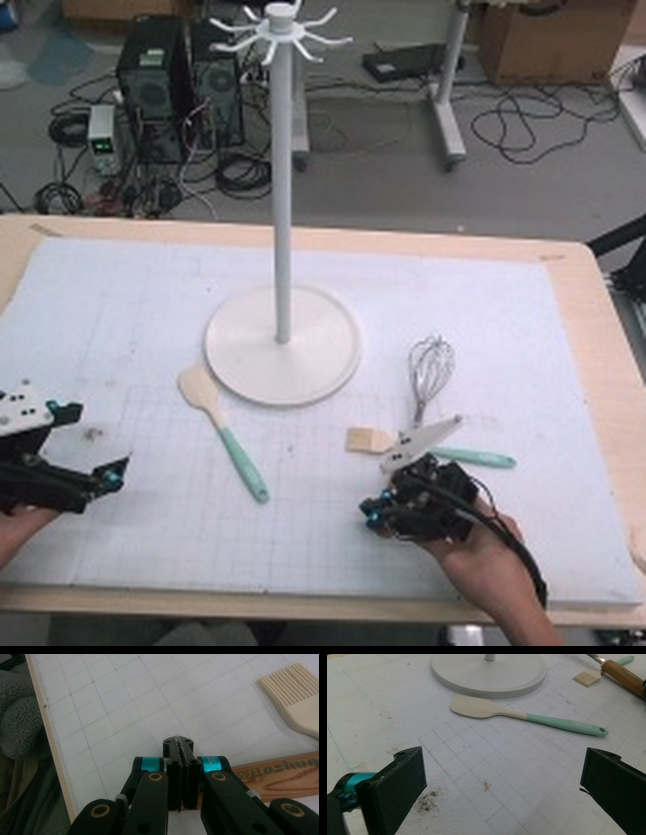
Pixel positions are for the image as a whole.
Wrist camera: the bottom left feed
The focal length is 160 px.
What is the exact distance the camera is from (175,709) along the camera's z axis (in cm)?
12.7

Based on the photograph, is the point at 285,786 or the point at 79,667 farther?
the point at 79,667

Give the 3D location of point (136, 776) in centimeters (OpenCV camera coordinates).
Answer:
(-1.1, 1.6, 7.9)

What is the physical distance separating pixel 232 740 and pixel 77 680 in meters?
0.146

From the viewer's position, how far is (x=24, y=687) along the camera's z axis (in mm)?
196

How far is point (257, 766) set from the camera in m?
0.085

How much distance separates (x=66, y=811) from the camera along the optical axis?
0.199 m

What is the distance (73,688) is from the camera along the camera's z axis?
0.151m

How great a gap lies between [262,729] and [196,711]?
0.153ft

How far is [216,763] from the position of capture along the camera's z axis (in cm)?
7.8

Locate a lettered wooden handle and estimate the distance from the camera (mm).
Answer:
(278, 776), 82 mm

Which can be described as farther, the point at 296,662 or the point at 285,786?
the point at 296,662

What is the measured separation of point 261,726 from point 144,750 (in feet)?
0.274

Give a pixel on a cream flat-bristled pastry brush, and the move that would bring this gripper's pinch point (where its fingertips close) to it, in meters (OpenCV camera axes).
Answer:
(296,699), offset (0.081, -0.036, -0.006)

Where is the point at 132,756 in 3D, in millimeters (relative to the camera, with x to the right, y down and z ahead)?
(-21, 9, 121)

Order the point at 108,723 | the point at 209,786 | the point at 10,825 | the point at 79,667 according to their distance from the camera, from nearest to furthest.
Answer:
1. the point at 209,786
2. the point at 108,723
3. the point at 79,667
4. the point at 10,825

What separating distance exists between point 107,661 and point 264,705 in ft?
0.458

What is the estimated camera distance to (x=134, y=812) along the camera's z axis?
0.170 feet

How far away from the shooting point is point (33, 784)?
0.229 m
